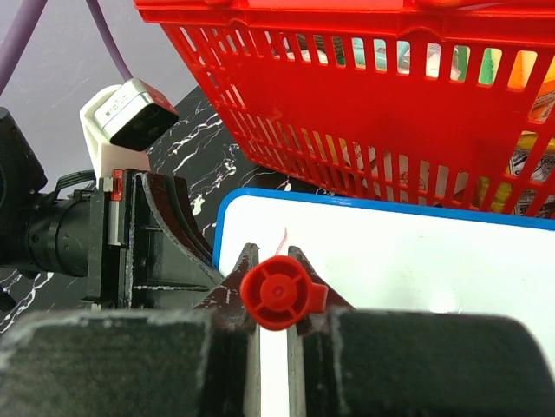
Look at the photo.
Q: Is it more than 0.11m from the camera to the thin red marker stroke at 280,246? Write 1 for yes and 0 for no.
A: 1
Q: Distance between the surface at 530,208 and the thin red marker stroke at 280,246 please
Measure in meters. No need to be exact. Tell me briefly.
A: That's roughly 0.18m.
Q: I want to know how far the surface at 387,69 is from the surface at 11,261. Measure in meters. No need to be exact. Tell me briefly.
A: About 0.29m, straight-line.
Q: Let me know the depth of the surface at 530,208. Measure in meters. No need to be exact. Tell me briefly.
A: 0.24m.
